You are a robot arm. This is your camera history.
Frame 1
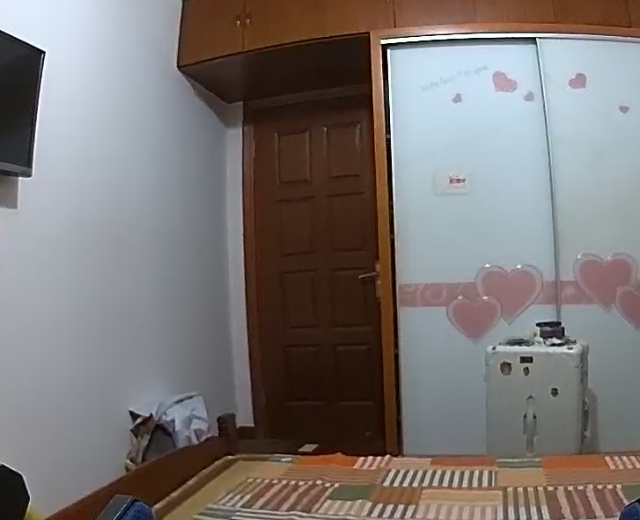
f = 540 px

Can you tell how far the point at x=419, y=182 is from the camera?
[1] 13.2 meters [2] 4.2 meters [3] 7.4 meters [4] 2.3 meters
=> 4
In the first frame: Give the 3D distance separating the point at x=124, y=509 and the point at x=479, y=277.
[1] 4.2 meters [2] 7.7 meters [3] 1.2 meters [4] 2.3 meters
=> 4
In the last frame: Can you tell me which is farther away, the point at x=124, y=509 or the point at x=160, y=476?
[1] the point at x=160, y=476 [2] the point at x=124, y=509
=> 1
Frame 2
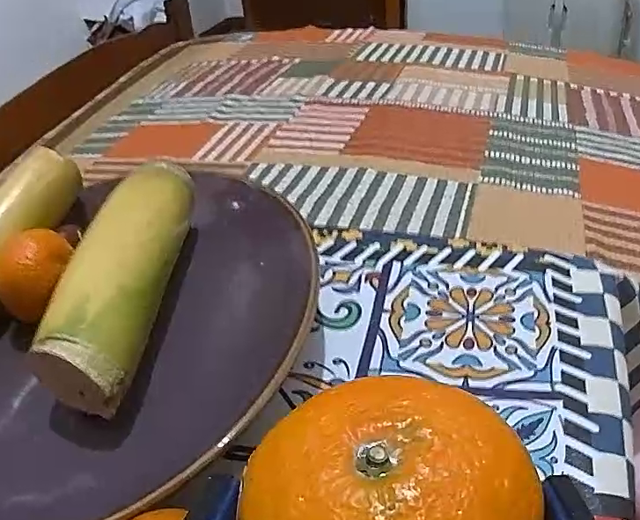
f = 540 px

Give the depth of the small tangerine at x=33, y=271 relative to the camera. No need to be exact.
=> 0.2 meters
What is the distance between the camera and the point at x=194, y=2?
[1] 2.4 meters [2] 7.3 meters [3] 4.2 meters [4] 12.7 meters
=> 1
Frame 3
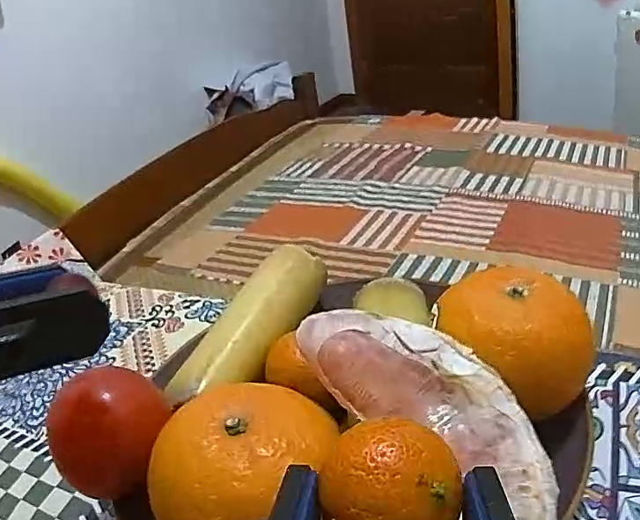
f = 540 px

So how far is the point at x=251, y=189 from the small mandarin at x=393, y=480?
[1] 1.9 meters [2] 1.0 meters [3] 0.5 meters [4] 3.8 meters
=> 2
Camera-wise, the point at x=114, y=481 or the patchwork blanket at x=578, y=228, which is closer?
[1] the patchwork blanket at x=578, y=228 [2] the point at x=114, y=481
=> 2
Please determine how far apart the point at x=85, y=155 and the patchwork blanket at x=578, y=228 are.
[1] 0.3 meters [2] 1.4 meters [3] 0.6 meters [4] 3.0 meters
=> 2
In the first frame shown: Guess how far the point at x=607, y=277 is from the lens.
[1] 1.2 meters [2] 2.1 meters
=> 2
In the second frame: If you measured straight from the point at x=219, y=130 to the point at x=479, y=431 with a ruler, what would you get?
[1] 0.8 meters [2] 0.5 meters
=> 1
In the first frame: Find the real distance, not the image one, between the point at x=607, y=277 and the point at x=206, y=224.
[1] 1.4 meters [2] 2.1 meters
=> 2
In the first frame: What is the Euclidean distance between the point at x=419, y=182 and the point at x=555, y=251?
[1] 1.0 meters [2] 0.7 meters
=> 2
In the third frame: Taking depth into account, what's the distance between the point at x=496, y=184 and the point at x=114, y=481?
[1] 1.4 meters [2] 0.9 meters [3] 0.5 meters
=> 2
